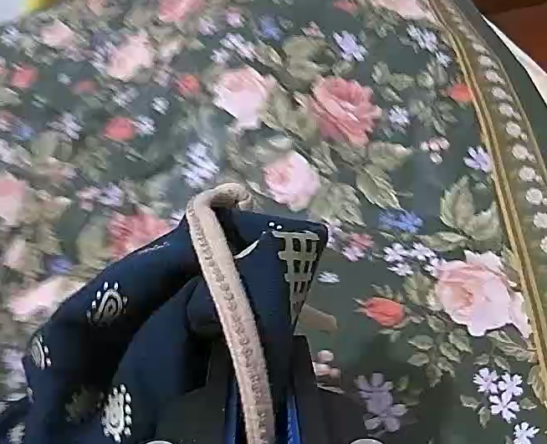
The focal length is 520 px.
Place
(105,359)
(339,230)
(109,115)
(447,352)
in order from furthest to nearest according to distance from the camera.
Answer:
1. (109,115)
2. (339,230)
3. (447,352)
4. (105,359)

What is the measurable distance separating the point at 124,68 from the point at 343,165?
0.24 m

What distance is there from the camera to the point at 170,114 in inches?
14.27

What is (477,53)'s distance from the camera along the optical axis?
0.37m

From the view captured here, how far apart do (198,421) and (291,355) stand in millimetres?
24

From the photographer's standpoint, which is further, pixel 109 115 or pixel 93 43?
pixel 93 43

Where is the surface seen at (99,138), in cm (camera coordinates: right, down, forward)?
(-13.9, -6.8, 39.5)

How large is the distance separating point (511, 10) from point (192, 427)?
4.923 ft

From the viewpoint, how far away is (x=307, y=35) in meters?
0.38

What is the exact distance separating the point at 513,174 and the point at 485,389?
150 mm

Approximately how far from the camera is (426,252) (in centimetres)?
28.7

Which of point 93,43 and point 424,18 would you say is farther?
point 93,43

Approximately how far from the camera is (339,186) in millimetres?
326

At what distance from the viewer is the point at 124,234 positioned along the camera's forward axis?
33.5 centimetres

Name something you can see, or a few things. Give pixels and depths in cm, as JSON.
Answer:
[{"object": "beige drawstring", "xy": [232, 308], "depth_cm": 9.1}, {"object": "dark green floral cover", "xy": [266, 91], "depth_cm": 35.0}]

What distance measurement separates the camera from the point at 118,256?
1.072ft

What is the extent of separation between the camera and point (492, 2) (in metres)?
1.25

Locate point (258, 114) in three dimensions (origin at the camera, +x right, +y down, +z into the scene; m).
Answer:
(-0.010, -0.072, 0.343)
